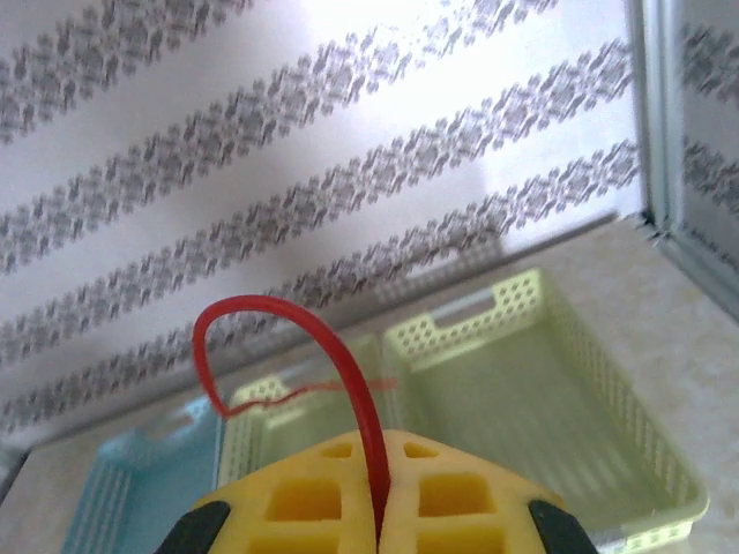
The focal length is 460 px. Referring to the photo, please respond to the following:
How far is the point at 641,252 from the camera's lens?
58.5 centimetres

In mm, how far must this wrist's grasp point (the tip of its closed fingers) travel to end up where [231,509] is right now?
37

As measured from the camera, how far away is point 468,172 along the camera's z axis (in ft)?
2.00

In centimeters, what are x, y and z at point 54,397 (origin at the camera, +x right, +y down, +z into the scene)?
(-56.0, 20.6, 79.9)

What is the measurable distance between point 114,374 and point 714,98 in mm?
931

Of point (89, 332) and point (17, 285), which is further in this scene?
point (89, 332)

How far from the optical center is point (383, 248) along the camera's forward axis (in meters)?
0.67

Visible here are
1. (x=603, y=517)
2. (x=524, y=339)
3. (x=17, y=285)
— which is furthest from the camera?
(x=17, y=285)

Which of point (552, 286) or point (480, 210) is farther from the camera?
point (480, 210)

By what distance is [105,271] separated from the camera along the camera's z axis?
2.152ft

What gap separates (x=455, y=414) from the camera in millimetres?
525

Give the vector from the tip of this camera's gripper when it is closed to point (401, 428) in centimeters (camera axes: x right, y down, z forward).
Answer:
(3.1, 11.1, 35.8)

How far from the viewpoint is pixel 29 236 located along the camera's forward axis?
0.61 m

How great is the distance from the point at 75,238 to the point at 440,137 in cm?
51.2

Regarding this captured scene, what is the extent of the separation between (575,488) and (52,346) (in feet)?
2.55

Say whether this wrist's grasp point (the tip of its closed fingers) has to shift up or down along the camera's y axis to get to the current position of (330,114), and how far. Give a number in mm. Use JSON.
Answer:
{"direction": "up", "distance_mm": 238}

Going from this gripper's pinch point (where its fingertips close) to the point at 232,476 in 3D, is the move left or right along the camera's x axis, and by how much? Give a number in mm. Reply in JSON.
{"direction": "left", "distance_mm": 157}

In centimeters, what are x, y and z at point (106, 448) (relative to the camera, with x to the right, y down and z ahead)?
(-36.5, 23.1, 62.4)

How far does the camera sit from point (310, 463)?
7.5 centimetres

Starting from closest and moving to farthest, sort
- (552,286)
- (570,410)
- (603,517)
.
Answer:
1. (603,517)
2. (570,410)
3. (552,286)

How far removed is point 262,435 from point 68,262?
37.1cm

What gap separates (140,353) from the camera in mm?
756

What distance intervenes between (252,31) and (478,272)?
45.3 centimetres

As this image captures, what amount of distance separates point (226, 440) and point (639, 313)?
1.660ft

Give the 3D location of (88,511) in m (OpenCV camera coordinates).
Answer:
(-0.353, 0.289, 0.564)

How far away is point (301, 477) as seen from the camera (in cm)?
7.1

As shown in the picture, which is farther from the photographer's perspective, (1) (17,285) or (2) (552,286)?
(1) (17,285)
